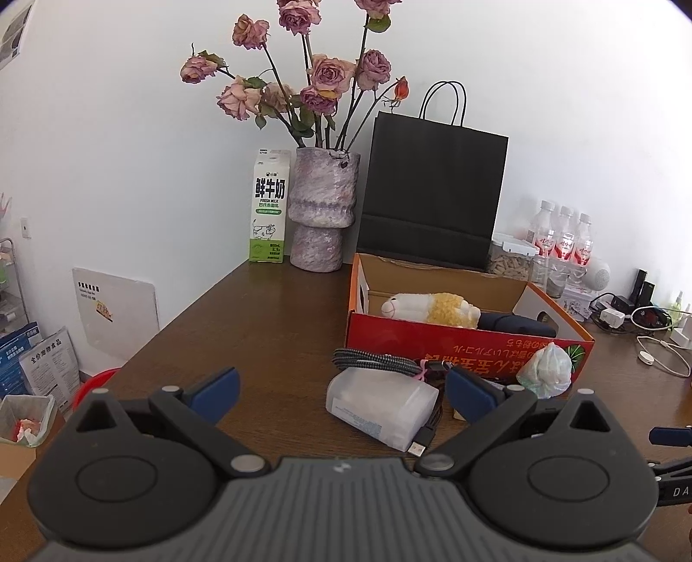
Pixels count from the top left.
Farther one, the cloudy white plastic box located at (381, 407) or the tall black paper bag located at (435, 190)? the tall black paper bag
